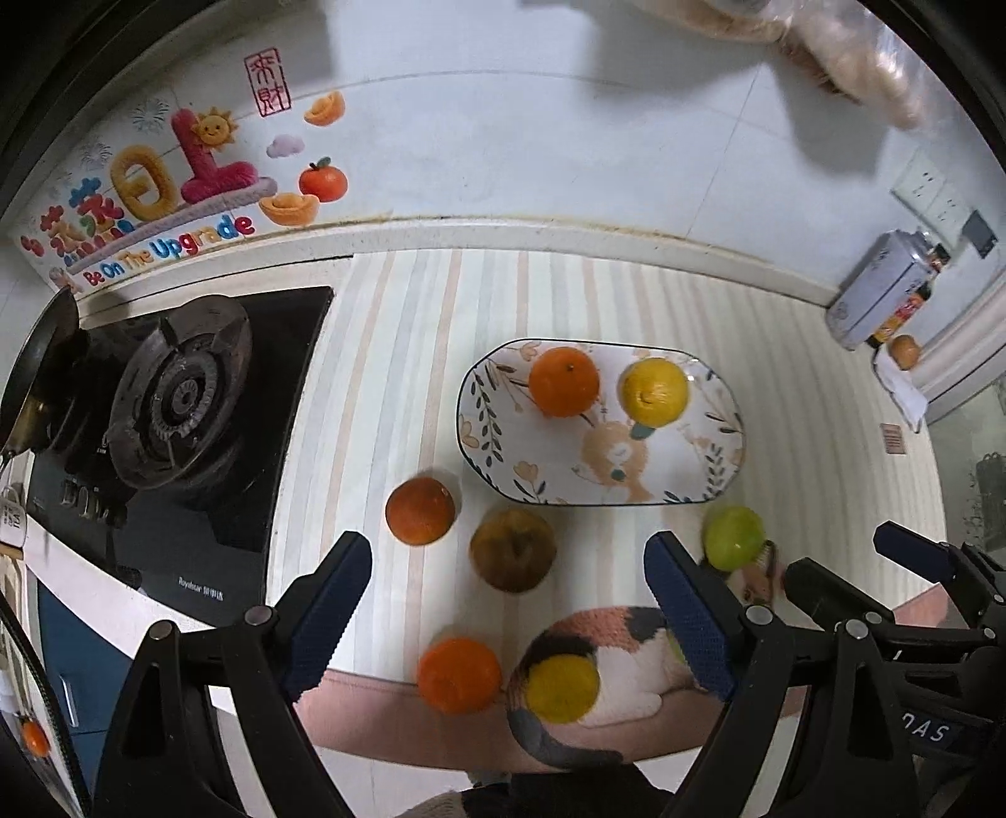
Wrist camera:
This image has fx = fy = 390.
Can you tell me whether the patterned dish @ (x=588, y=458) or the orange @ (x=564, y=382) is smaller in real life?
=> the orange
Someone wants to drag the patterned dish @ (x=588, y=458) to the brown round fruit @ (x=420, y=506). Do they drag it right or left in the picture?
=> left
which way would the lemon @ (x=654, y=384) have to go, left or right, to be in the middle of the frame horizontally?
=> left
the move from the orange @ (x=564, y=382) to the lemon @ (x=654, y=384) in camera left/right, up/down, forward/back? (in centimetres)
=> right 7.8 centimeters, down 0.1 centimeters, back 0.7 centimeters
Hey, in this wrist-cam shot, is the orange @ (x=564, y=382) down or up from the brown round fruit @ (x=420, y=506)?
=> up
